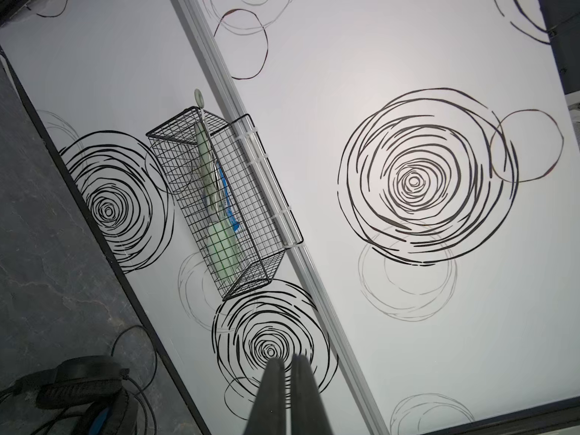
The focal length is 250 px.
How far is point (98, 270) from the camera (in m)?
0.548
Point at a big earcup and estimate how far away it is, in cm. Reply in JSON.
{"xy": [104, 428], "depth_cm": 36.8}
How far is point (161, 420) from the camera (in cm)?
54.9
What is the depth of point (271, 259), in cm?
55.4
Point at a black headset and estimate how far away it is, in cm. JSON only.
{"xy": [86, 379], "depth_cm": 37.0}
